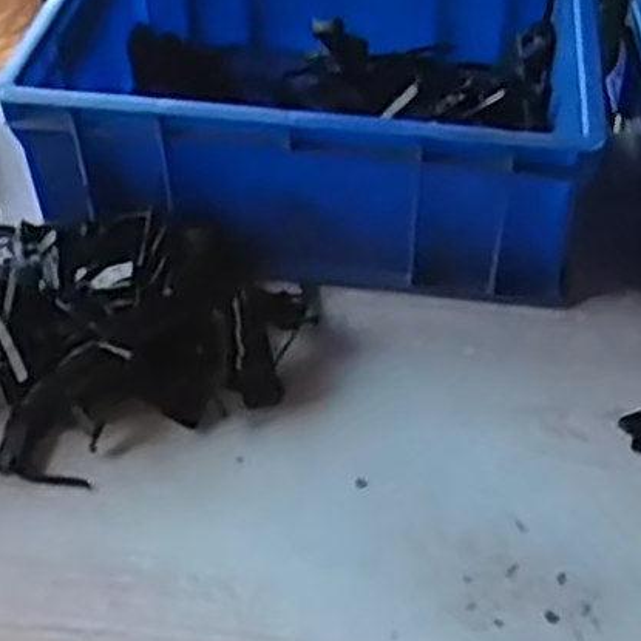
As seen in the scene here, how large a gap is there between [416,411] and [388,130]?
15.4 cm

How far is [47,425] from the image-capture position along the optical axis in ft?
1.893

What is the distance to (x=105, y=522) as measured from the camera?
0.548 metres

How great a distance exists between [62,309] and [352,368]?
16.3 cm

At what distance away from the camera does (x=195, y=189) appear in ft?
2.029

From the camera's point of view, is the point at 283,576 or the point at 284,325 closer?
the point at 283,576

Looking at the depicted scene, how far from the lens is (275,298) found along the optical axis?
623mm

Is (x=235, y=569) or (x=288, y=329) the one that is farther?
(x=288, y=329)

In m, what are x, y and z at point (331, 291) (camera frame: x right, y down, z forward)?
(0.007, -0.018, 0.656)

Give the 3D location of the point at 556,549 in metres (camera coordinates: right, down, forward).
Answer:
(0.116, 0.111, 0.537)

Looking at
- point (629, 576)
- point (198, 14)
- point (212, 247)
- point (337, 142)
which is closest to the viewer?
point (629, 576)

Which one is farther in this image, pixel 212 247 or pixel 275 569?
pixel 212 247

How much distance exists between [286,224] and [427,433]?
0.486 ft

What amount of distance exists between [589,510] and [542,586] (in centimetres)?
5.0

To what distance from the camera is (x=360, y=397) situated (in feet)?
1.955

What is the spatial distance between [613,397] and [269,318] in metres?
0.198

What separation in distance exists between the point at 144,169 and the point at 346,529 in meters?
0.230

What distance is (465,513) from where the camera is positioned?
0.551 meters

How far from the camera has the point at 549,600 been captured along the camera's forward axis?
20.47 inches

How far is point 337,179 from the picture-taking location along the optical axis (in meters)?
0.599

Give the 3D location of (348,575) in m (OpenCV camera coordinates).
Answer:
(0.014, 0.122, 0.532)

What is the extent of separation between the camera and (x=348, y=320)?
0.639 meters

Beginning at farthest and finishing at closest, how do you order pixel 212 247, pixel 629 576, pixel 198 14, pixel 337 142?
pixel 198 14
pixel 212 247
pixel 337 142
pixel 629 576
